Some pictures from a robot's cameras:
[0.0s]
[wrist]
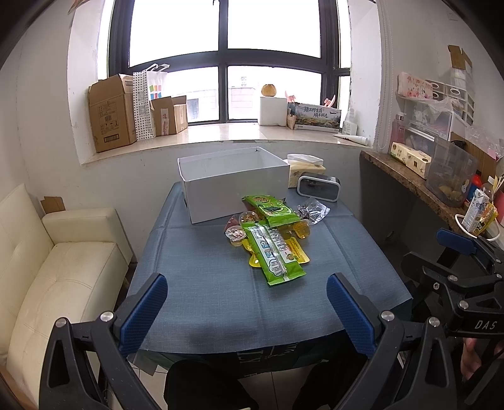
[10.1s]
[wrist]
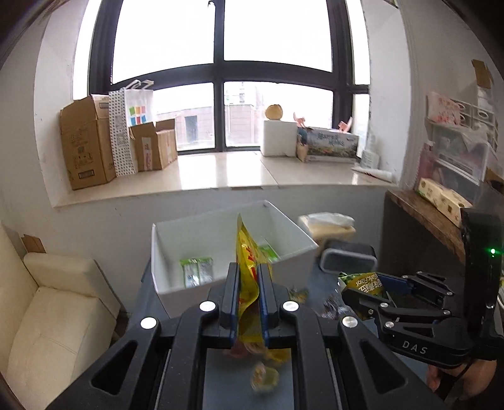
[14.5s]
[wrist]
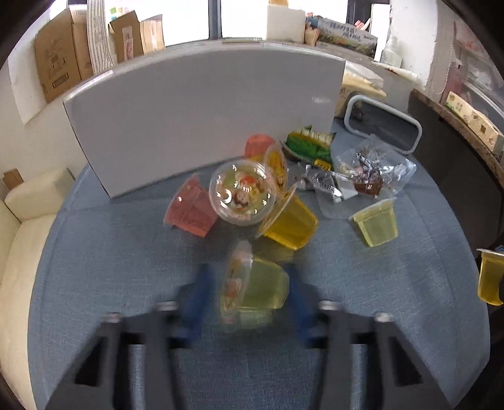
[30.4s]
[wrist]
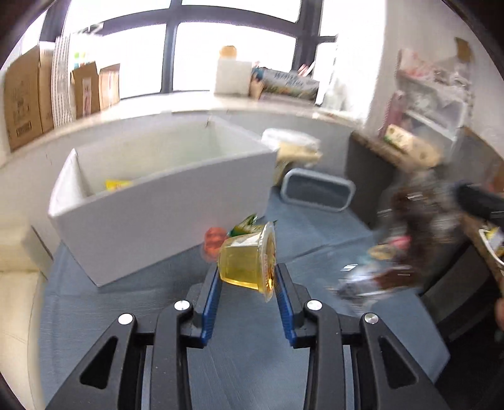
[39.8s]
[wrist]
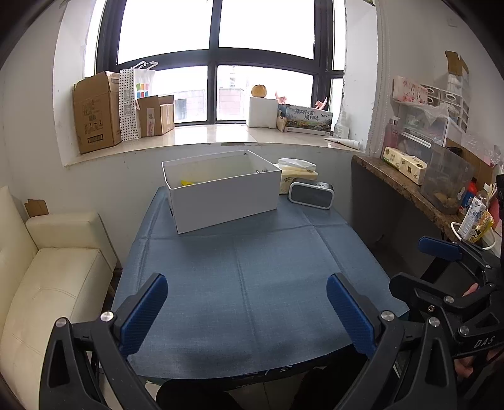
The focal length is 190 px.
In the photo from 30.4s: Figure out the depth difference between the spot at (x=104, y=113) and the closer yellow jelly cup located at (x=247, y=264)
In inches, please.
13.6
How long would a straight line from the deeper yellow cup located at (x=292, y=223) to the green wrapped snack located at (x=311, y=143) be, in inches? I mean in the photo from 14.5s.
4.1
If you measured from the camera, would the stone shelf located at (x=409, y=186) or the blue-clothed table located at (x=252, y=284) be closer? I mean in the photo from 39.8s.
blue-clothed table
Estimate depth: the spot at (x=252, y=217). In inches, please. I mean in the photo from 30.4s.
11.0
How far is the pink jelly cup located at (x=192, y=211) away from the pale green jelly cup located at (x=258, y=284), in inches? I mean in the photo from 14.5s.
2.6
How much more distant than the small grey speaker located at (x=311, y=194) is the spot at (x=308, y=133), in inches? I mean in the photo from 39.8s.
17.6
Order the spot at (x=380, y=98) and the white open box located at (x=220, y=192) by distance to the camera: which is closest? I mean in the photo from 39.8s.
white open box located at (x=220, y=192)
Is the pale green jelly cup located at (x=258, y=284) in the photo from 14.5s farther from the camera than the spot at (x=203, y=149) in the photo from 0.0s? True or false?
False.
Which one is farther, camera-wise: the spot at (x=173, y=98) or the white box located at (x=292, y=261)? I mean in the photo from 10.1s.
spot at (x=173, y=98)
